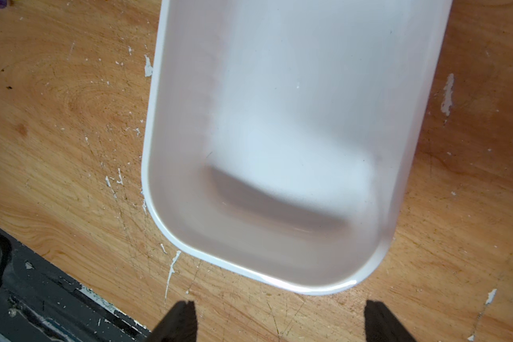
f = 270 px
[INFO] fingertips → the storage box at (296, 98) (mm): 158
